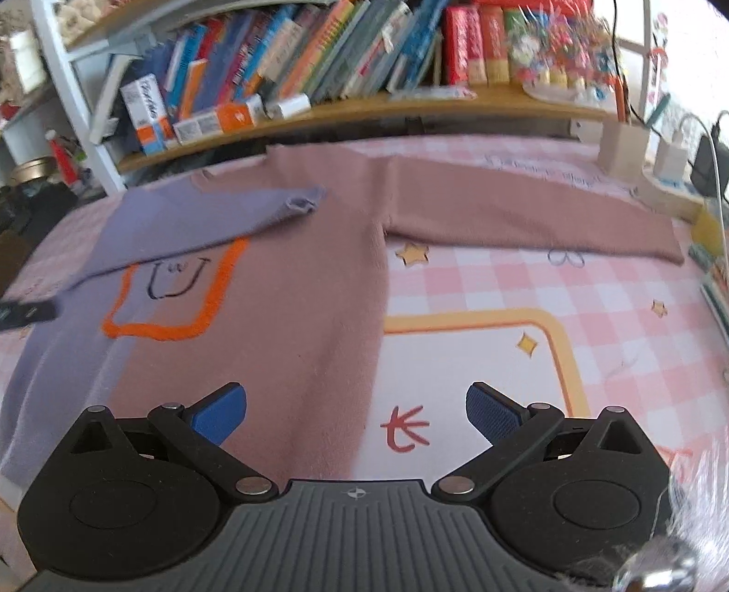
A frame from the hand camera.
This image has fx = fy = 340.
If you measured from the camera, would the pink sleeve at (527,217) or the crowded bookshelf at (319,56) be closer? the pink sleeve
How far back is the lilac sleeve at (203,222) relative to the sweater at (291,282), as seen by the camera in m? about 0.08 meters
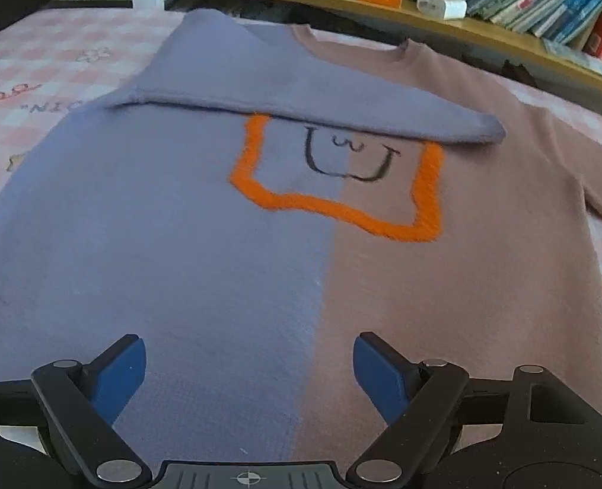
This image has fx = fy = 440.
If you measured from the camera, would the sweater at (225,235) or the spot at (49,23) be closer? the sweater at (225,235)
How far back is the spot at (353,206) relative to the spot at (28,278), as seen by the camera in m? about 0.07 meters
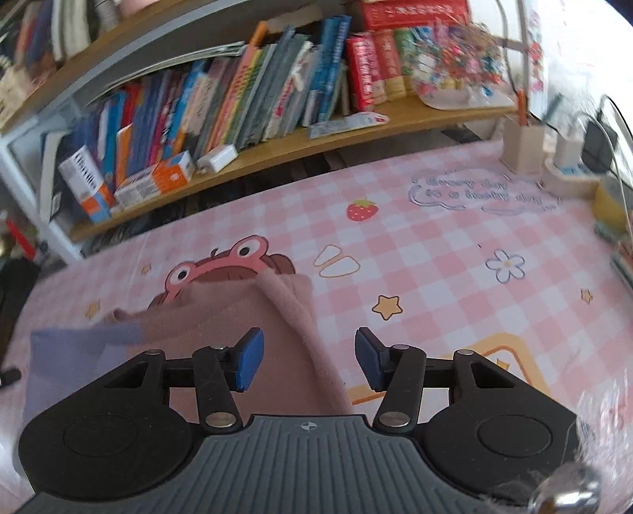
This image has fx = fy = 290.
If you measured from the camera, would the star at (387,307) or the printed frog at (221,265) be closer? the star
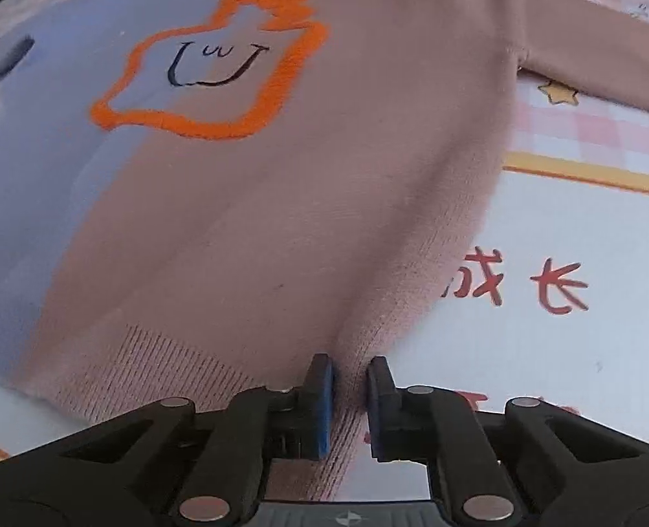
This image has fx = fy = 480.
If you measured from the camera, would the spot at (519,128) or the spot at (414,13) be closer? the spot at (519,128)
